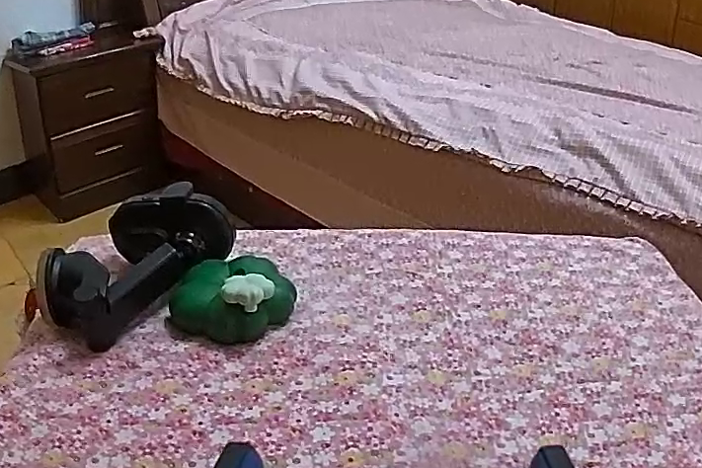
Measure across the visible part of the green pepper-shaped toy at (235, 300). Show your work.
Physical size ≈ 9.5 cm
Edges: (169, 300), (295, 300)
Size in the image = 295 - 169 = 126 px
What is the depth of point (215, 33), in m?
1.657
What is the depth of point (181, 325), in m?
0.422
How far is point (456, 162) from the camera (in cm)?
110.3
